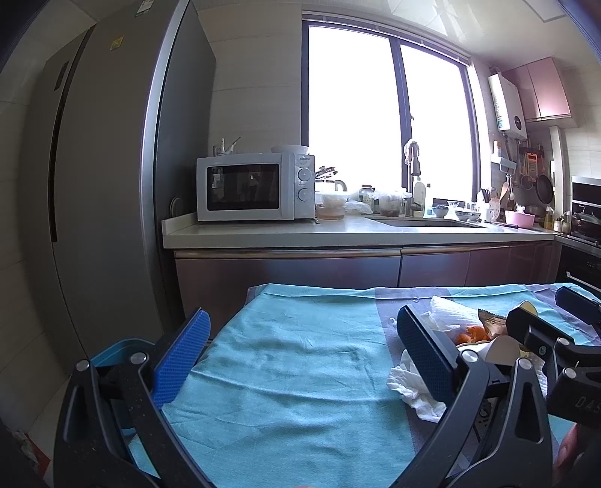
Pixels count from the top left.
Prompt: distance camera the teal tablecloth @ x=293, y=360
Answer in millimetres. Reply in plain English.
Response: The camera is 259 mm from the teal tablecloth @ x=293, y=360.

Prompt: Is the surface at x=412, y=71 further away from the camera than the surface at x=388, y=350? Write 1 for yes and 0 for no.
Response: 1

Prompt: How distant is the surface at x=124, y=134 from the teal tablecloth @ x=293, y=360, in millimetres? Reply in plain English.
Response: It comes to 709 mm.

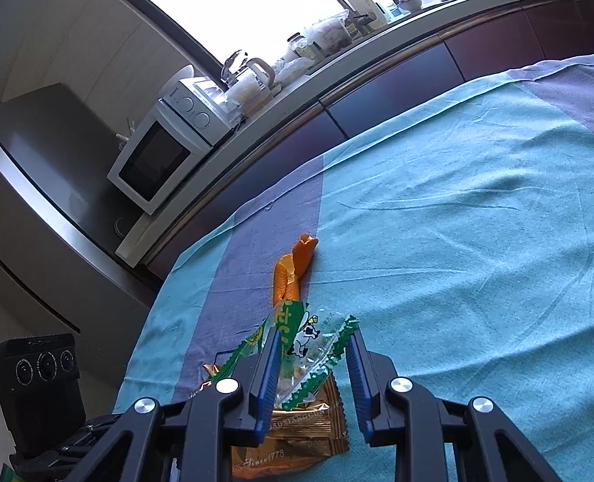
Prompt: distance camera the microwave @ x=162, y=155
Answer in millimetres. Reply in plain English.
Response: The camera is 817 mm from the microwave @ x=162, y=155.

Prompt: Is the surface at x=252, y=426 further away from the camera than the surface at x=417, y=110? Write 1 for yes and 0 for no.
Response: 0

Prompt: How distant is the surface at x=252, y=426 from the surface at x=417, y=110, in millimetres? Reply in plain English.
Response: It comes to 330 mm.

